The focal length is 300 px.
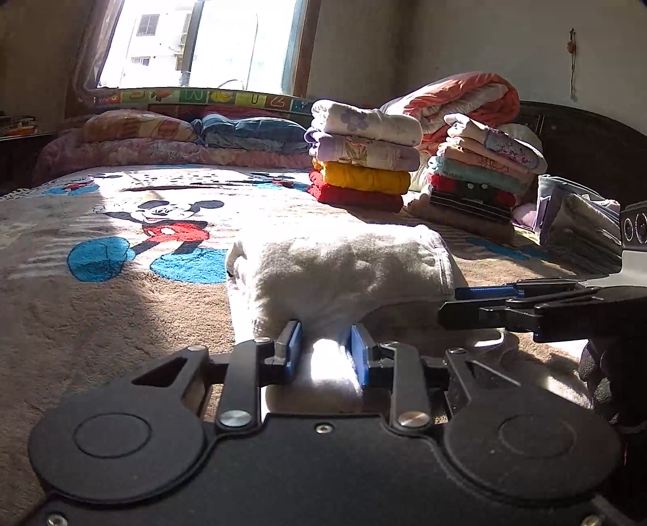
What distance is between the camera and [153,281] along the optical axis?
0.744 feet

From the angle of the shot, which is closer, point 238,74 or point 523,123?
point 523,123

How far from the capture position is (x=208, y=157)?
47.65 inches

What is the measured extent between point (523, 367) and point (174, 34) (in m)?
2.188

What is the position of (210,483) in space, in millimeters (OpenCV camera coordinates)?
(-20, 40, 40)

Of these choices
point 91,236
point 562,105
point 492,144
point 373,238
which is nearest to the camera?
point 373,238

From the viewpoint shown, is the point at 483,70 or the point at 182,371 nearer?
the point at 182,371

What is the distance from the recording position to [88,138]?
3.342 feet

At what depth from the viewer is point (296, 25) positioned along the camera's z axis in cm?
158.7

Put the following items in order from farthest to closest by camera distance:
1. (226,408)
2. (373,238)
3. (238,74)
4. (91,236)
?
(238,74) → (91,236) → (373,238) → (226,408)

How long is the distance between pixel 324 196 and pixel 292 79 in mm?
1521

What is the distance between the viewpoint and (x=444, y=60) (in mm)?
1572

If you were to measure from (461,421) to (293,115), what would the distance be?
1958 millimetres

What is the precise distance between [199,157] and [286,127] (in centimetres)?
46.1

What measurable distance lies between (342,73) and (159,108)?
1219 mm

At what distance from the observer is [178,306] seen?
20.3 centimetres

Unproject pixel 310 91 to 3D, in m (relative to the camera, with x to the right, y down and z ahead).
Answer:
(-0.094, -1.123, 1.778)

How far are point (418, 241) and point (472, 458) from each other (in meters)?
0.181

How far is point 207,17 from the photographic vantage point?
1359mm

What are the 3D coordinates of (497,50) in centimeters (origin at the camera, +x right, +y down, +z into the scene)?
(99.5, -121.2, 120.4)

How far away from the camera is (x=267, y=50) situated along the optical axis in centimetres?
161.1

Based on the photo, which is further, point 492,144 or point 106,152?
point 106,152

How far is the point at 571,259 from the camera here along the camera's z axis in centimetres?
50.3
